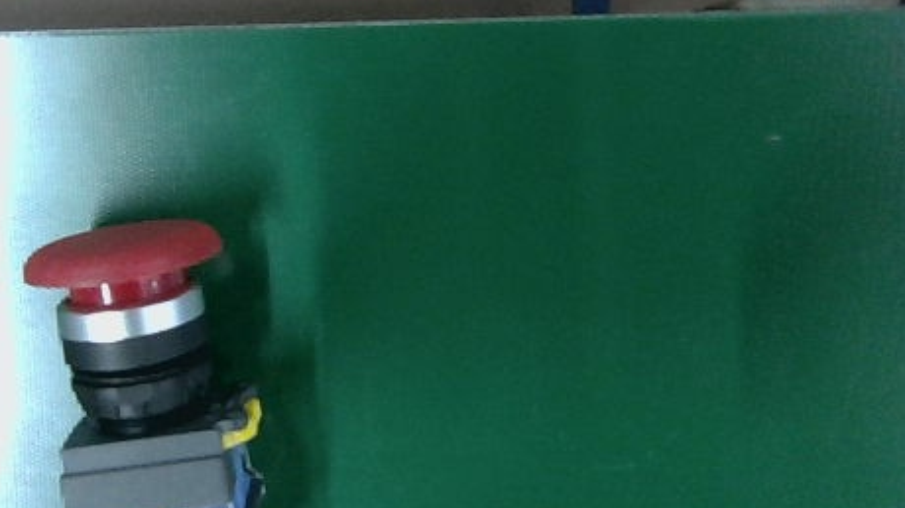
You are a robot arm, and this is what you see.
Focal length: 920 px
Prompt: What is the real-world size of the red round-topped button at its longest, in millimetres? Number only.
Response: 38

